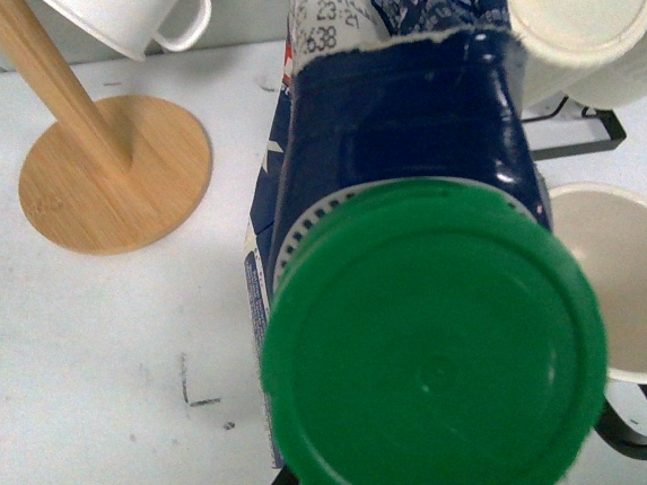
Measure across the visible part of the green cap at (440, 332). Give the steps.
Physical size ~ 4.2 cm
Endpoints: (268, 332), (603, 332)
Size in pixels = 603 - 268 = 335 px
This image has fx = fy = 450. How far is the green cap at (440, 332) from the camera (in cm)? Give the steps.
Depth = focal length * physical size / size in pixels = 450 * 4.2 / 335 = 5.6 cm
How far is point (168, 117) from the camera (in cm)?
32.6
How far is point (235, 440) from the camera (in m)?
0.241
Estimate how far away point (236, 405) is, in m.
0.250
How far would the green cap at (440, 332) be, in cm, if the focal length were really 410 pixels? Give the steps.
Depth = focal length * physical size / size in pixels = 410 * 4.2 / 335 = 5.1 cm
